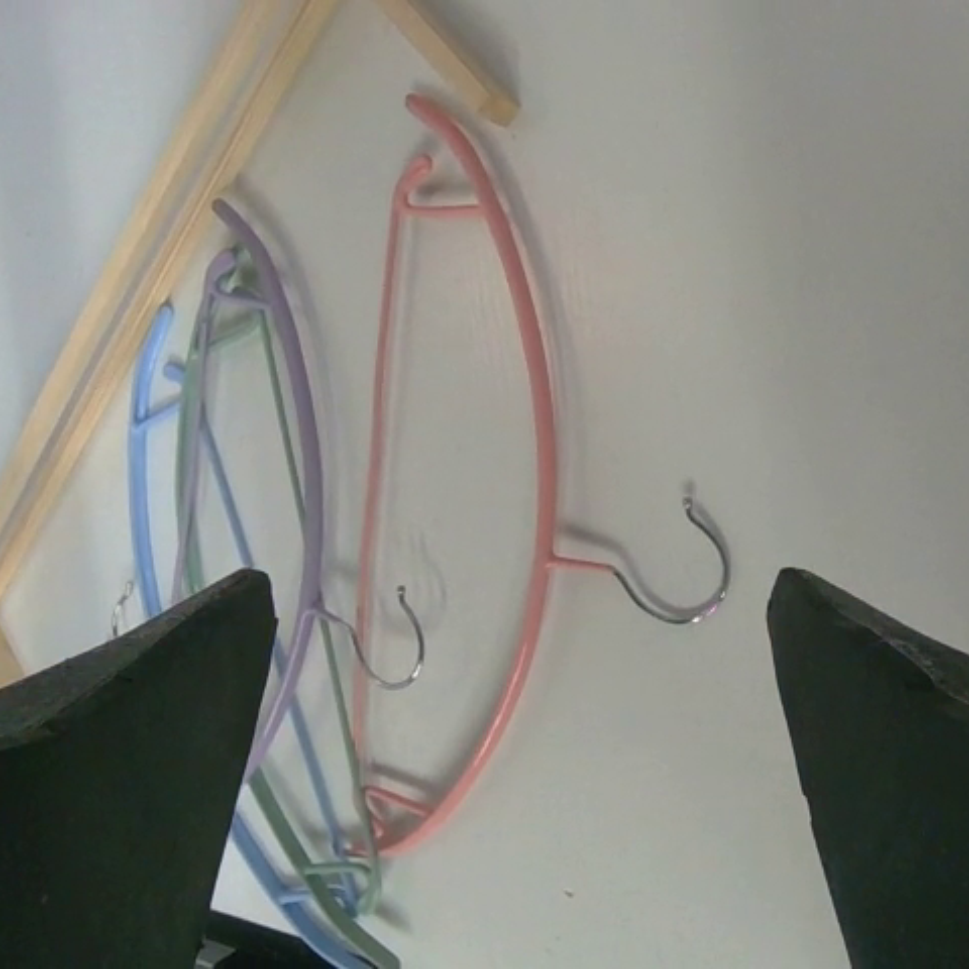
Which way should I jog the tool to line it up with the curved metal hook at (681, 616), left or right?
Right
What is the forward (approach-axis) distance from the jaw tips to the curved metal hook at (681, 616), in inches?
4.5 in
